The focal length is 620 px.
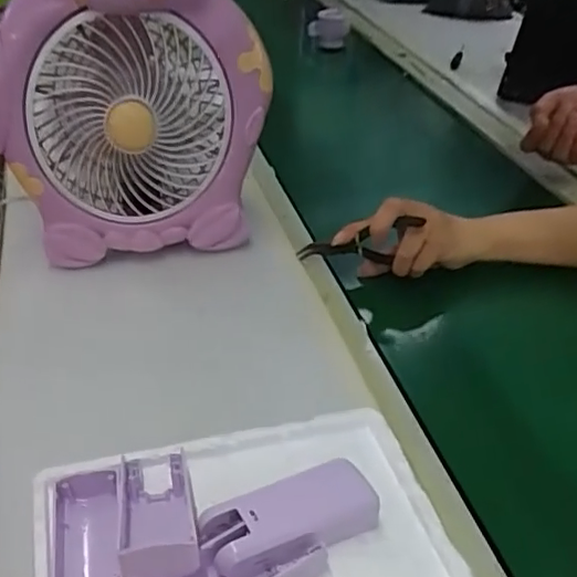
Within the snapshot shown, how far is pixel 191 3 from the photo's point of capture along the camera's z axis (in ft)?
1.846

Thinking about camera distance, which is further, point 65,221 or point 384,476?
point 65,221

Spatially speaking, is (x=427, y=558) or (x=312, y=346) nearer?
(x=427, y=558)

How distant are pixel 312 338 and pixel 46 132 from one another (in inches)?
13.80

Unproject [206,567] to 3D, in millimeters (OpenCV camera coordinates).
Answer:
(-49, 167, 345)

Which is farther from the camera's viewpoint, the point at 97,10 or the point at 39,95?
the point at 39,95

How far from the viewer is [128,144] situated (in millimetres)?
611

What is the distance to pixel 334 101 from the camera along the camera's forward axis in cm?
151.7

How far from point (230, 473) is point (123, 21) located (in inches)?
16.08

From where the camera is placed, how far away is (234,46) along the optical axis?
589mm

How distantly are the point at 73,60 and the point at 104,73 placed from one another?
30 mm

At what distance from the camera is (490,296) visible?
648 millimetres

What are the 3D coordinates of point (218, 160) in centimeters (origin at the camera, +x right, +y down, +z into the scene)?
(-7.3, -12.1, 63.3)

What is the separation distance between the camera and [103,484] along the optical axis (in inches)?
15.43

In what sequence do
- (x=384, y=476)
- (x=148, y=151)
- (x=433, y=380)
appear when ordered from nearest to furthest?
(x=384, y=476), (x=148, y=151), (x=433, y=380)

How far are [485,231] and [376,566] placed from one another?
372 millimetres

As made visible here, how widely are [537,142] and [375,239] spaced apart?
279mm

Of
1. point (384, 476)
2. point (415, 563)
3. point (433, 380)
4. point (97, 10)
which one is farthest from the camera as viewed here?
point (433, 380)

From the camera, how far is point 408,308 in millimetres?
653

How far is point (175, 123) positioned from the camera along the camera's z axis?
24.47 inches

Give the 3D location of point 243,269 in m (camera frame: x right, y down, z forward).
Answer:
(-0.050, -0.017, 0.660)

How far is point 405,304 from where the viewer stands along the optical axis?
0.654 metres

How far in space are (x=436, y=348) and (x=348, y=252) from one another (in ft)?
0.448
